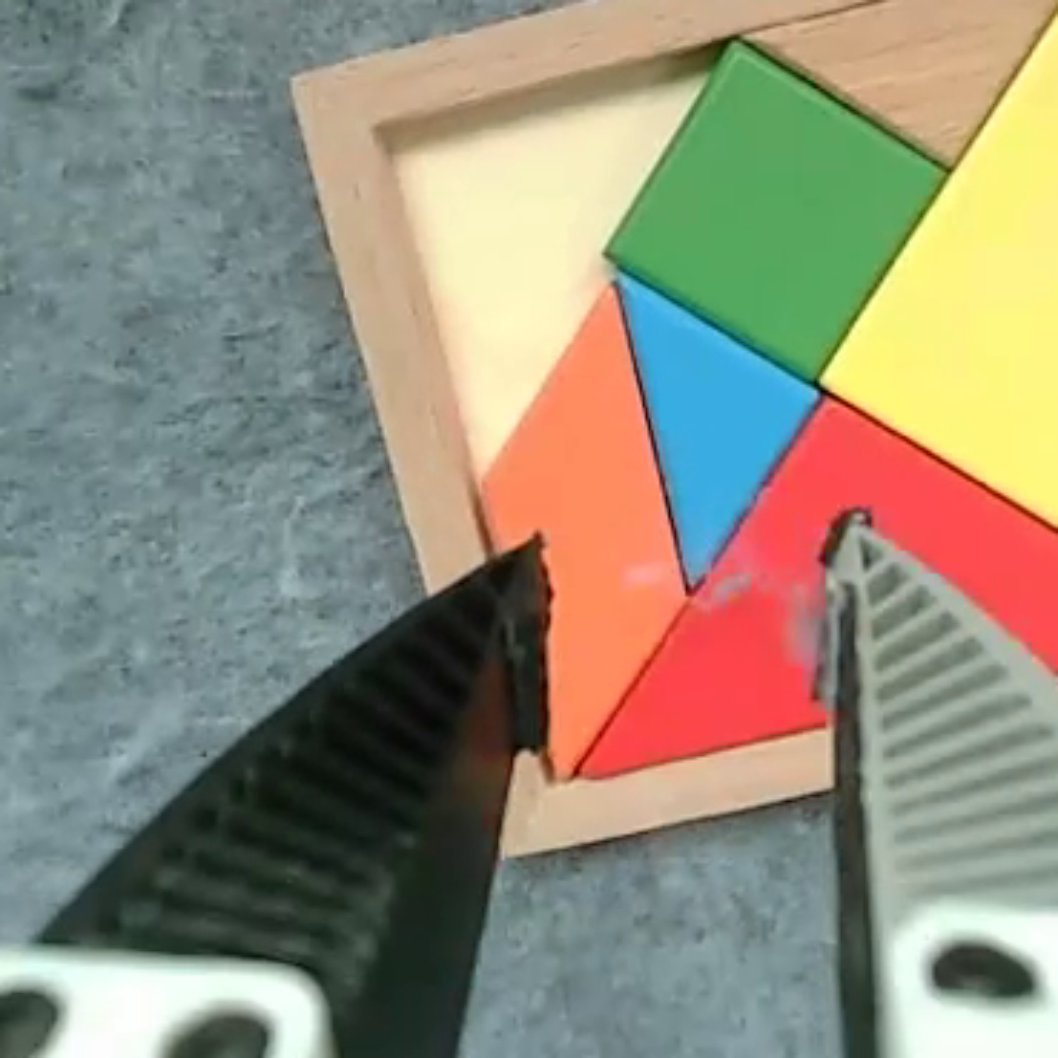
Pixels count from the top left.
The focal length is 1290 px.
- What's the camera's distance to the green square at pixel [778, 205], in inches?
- 7.0 inches, roughly.
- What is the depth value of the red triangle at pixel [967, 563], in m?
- Looks like 0.185 meters.
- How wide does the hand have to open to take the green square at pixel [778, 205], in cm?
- About 3.5 centimeters, judging by the image.
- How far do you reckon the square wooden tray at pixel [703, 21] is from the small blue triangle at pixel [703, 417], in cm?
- 5.5 centimeters or so.
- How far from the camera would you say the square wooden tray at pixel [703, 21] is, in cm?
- Roughly 17.7 centimeters.
